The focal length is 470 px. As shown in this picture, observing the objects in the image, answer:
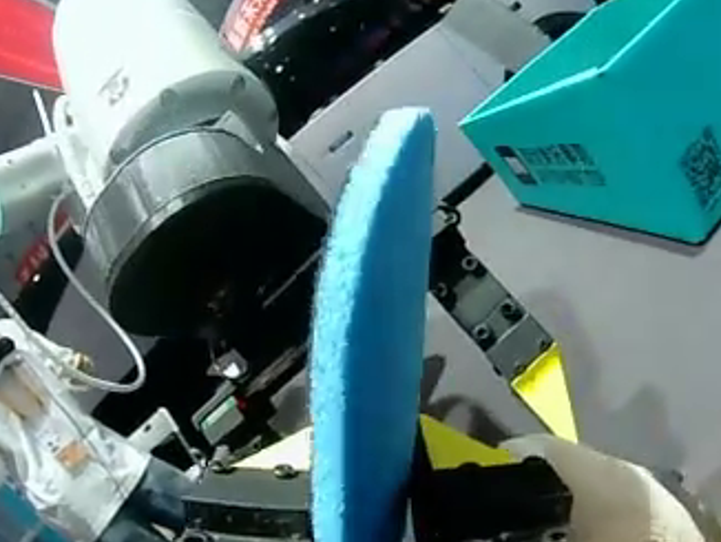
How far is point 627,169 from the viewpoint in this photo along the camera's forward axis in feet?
0.948

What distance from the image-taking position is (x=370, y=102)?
2.399 metres

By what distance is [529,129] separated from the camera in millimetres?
391

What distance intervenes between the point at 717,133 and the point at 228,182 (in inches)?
12.34

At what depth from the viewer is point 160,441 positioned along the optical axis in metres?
2.080

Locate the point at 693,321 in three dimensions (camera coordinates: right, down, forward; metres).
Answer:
(0.195, 0.032, 0.225)

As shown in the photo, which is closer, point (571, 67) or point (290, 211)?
point (290, 211)

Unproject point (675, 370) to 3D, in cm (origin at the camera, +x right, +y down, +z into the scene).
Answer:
(17.2, 5.7, 21.2)

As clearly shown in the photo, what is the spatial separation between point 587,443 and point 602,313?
11.5 centimetres

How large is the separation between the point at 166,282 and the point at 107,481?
1.360 meters

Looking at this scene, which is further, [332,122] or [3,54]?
[3,54]

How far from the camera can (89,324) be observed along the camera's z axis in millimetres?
2594

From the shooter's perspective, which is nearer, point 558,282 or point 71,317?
point 558,282

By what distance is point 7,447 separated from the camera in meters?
1.013

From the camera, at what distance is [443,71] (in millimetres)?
2374

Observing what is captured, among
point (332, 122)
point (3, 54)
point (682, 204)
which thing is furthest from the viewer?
point (3, 54)

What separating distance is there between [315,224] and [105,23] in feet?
0.585

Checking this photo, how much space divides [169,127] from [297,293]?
95 mm

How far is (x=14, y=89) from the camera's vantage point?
176.37 inches

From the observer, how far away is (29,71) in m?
4.486

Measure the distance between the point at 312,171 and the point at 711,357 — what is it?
7.791 feet

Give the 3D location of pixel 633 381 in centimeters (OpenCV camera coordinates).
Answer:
(15.7, 6.5, 23.3)

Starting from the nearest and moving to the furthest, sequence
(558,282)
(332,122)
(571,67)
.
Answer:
(558,282) → (571,67) → (332,122)
